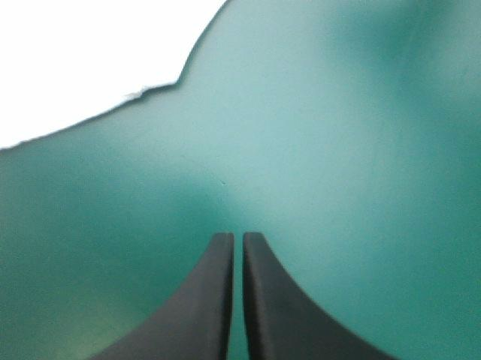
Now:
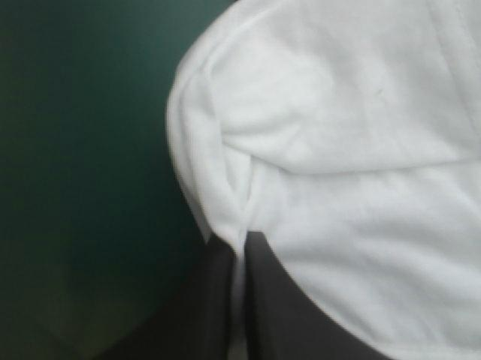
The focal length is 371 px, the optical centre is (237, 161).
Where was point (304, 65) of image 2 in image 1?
out of view
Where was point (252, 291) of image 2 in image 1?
on the gripper
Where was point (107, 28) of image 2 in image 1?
out of view
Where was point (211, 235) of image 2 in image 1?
on the gripper
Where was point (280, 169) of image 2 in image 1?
out of view
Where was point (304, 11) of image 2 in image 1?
out of view
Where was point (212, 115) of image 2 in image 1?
out of view
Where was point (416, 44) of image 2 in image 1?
out of view
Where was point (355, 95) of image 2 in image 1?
out of view
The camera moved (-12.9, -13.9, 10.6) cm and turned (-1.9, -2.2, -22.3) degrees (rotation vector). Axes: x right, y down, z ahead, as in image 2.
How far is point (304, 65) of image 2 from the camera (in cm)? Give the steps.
Match in image 1: out of view, so can't triangulate
Estimated depth ≈ 13.0 cm
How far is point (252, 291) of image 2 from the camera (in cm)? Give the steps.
Match in image 1: it moves with the camera, so can't triangulate
Estimated depth ≈ 8.6 cm
